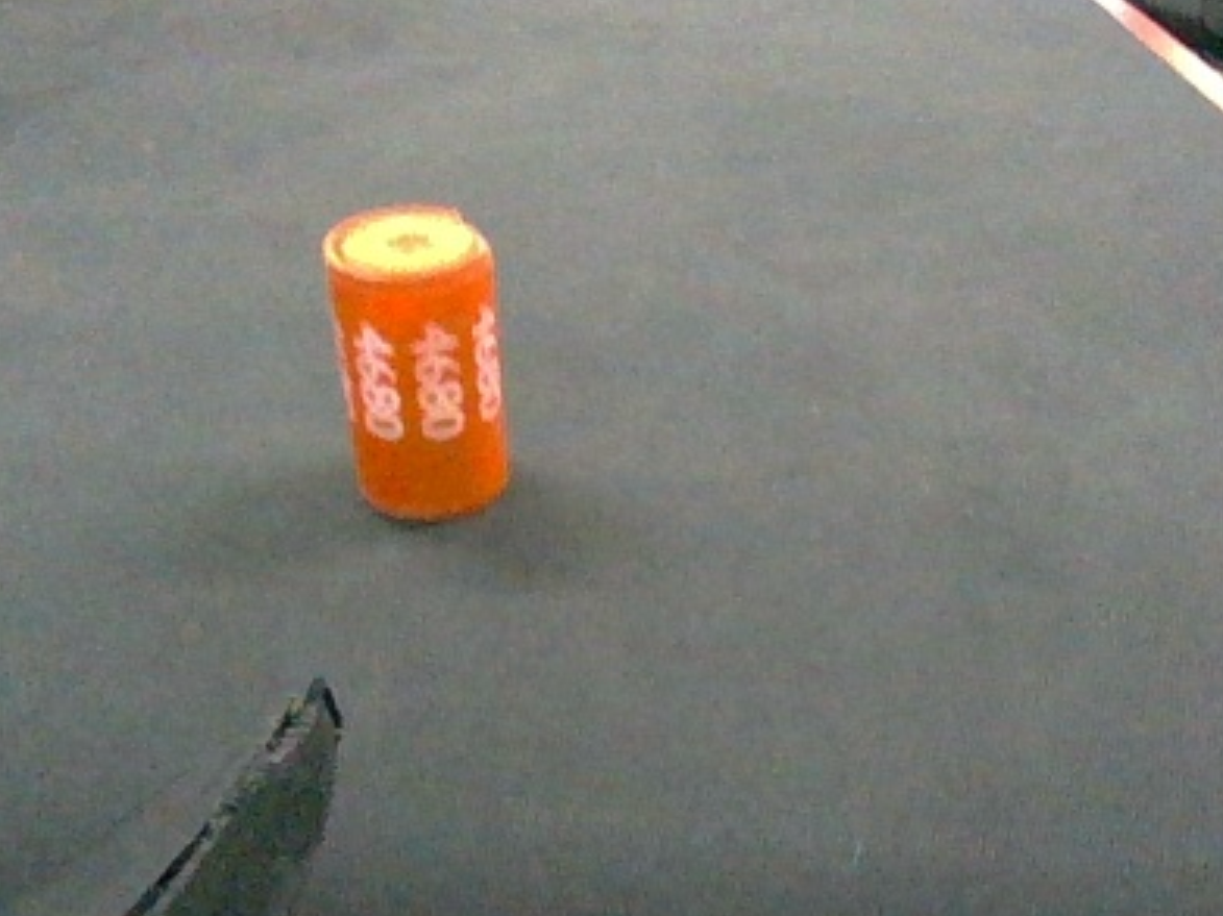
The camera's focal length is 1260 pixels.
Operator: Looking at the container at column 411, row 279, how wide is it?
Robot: ~43 mm
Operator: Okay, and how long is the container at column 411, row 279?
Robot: ~89 mm
